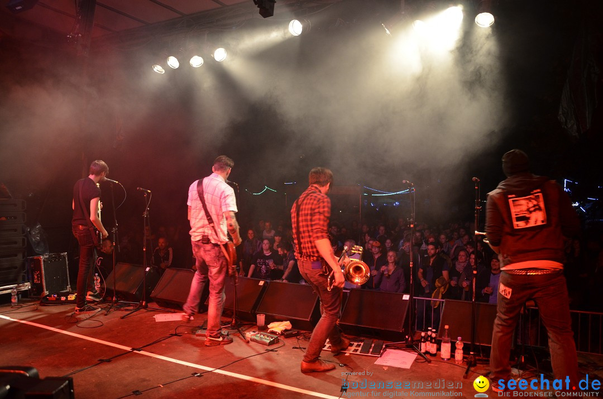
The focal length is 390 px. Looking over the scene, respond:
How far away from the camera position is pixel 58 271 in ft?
23.0

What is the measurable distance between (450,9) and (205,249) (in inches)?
182

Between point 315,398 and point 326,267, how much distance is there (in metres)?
1.12

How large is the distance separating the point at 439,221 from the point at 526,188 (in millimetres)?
10324

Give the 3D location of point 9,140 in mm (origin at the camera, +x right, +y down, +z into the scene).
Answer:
(-5332, -1070, 7090)

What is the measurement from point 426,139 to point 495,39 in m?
2.51

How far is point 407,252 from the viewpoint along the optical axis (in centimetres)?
674

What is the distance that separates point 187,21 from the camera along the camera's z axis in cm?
682

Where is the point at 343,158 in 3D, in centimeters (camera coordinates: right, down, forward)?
(120, -118, 1109)

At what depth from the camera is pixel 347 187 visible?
50.4ft

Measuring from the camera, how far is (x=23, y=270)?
22.2 ft

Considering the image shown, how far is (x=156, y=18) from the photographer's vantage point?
689cm

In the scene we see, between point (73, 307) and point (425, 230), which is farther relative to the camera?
point (425, 230)

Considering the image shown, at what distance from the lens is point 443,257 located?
6359 mm

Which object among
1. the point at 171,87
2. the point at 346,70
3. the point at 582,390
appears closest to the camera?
the point at 582,390

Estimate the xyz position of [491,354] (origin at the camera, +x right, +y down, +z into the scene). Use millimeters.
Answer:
(1615, 1318, 3311)

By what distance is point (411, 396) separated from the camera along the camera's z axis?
3283 mm

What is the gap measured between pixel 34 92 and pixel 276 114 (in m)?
4.81

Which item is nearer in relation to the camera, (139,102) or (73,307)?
(73,307)

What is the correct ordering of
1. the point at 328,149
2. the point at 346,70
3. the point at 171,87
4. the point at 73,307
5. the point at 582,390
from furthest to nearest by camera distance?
the point at 328,149, the point at 171,87, the point at 346,70, the point at 73,307, the point at 582,390

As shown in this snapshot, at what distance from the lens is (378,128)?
29.0 feet

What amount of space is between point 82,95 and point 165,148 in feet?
6.95
